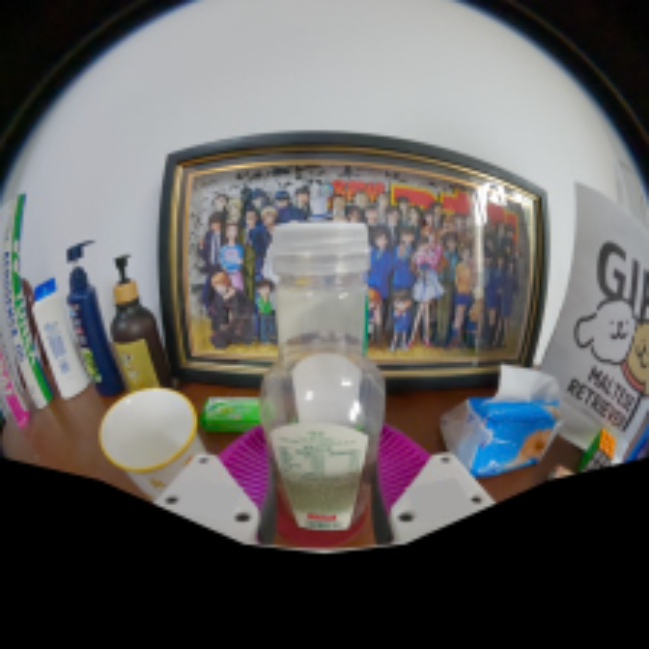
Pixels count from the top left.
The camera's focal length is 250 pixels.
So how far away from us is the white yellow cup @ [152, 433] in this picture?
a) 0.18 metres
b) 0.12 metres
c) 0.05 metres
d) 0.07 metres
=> a
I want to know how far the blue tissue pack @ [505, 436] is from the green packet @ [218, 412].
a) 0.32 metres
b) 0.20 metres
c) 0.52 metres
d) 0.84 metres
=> a
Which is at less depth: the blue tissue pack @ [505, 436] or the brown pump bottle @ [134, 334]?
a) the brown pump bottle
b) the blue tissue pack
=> b
